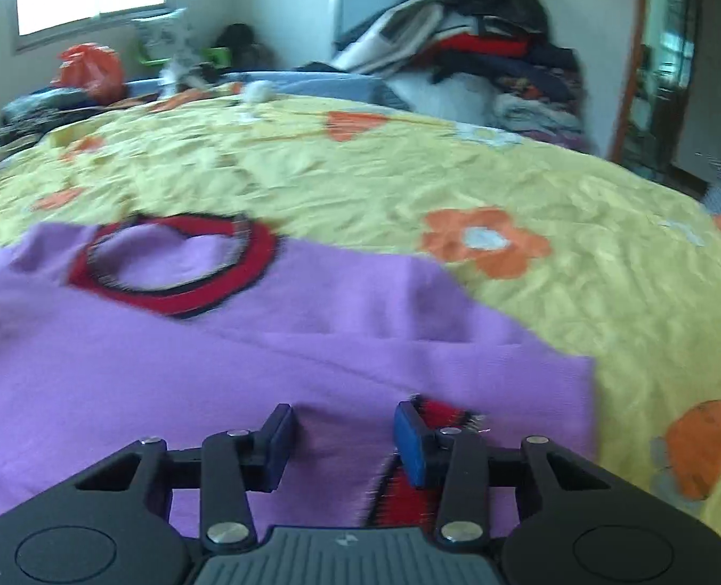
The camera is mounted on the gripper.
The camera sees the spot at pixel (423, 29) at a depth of 147.8 cm.
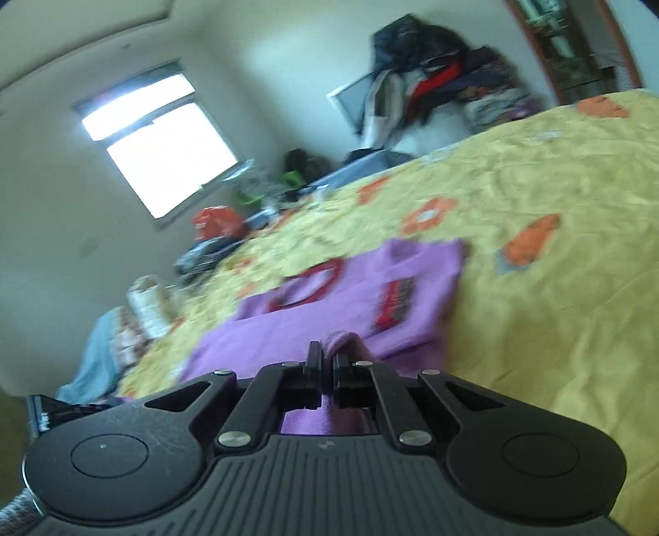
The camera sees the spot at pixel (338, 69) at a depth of 228.7 cm.
